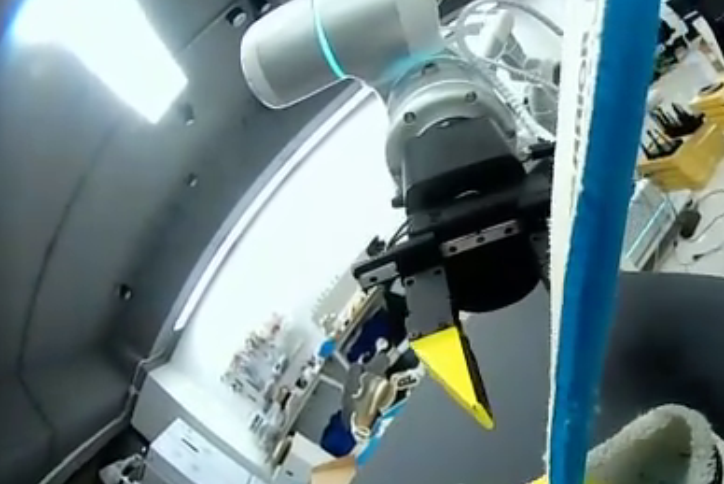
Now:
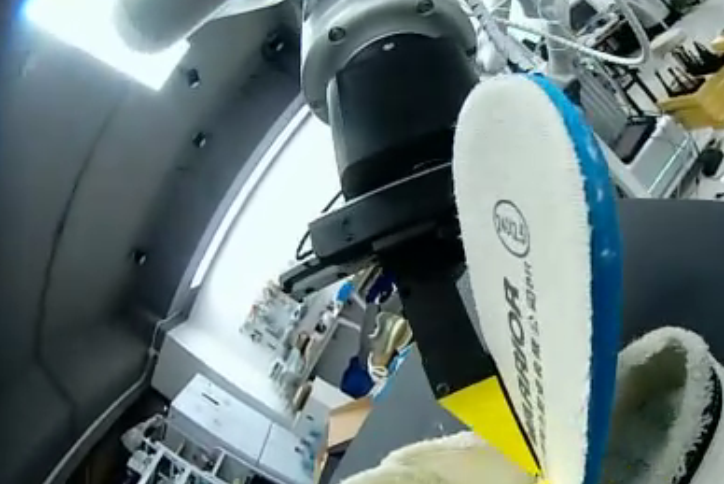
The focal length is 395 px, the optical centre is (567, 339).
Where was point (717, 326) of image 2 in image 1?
[704, 395]
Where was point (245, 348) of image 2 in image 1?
[225, 397]
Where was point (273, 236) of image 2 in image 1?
[254, 288]
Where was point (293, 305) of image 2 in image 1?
[275, 358]
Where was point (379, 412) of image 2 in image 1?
[367, 471]
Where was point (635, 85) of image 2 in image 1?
hidden
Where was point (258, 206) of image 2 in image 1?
[243, 255]
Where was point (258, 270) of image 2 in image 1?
[240, 320]
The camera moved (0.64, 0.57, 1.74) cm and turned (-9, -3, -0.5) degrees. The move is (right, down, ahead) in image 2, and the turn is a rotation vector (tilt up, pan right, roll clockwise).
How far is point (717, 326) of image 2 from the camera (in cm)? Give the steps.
Match in image 1: (704, 395)
Lens distortion: too large to triangulate
Depth ≈ 19.9 cm
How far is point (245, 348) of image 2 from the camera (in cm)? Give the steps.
Match in image 1: (225, 397)
Lens distortion: too large to triangulate
Depth ≈ 370.5 cm
